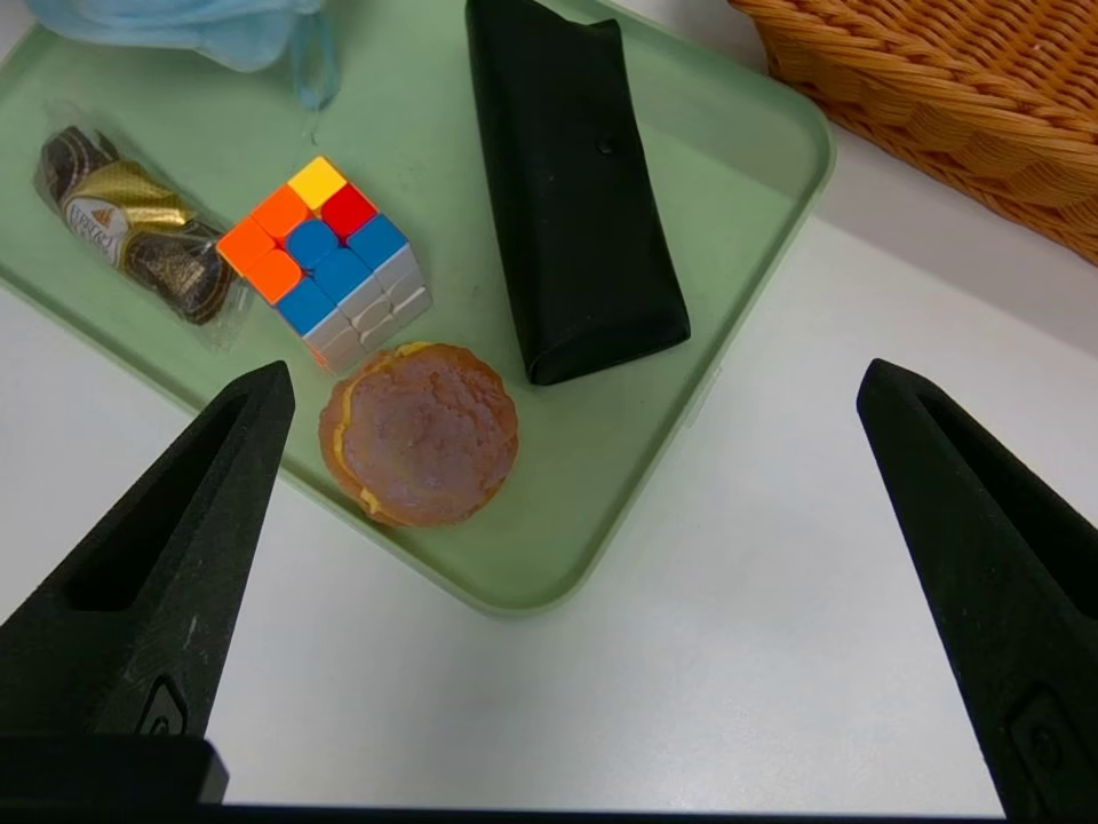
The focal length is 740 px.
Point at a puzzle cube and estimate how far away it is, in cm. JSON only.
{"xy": [317, 250], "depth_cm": 28.6}
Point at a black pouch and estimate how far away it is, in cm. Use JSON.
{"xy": [597, 301], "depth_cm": 29.5}
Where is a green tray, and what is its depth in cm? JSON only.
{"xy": [215, 124], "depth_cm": 36.7}
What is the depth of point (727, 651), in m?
0.29
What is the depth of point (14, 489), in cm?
33.3
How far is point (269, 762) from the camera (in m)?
0.30
